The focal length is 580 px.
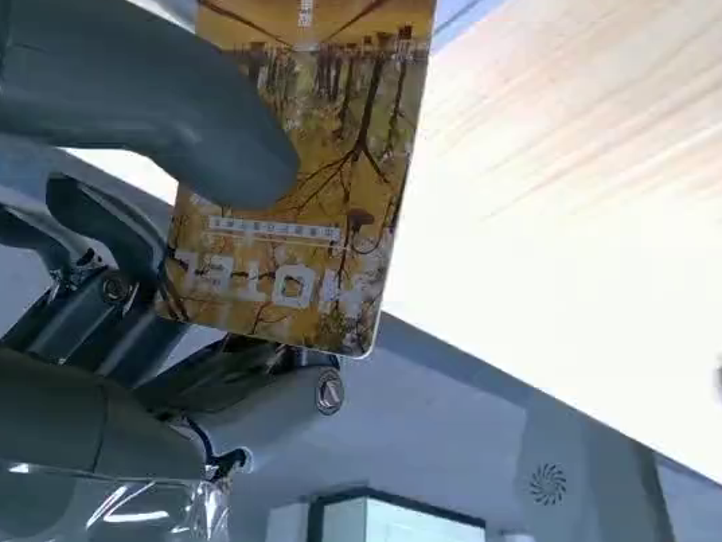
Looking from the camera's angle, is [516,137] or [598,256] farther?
[598,256]

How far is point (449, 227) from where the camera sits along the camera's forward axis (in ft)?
0.87

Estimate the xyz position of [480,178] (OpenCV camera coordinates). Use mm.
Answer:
(46, -37, 238)

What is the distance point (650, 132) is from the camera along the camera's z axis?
8.58 inches

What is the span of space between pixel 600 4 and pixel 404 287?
0.16m

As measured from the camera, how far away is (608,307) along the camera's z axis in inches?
12.31

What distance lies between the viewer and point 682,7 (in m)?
0.18

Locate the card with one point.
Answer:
(308,137)

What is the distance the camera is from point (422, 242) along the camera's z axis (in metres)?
0.27

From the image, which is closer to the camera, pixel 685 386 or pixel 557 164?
pixel 557 164

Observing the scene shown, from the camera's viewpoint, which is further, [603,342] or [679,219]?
[603,342]

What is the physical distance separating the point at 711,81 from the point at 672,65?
16 mm

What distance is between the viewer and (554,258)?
28.2cm

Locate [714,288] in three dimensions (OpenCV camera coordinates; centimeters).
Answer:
(16.5, 0.8, 29.6)

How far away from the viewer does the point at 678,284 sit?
0.966ft

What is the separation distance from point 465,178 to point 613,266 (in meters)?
0.10

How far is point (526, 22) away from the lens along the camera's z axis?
0.18 meters

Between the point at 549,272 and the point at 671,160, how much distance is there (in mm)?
78
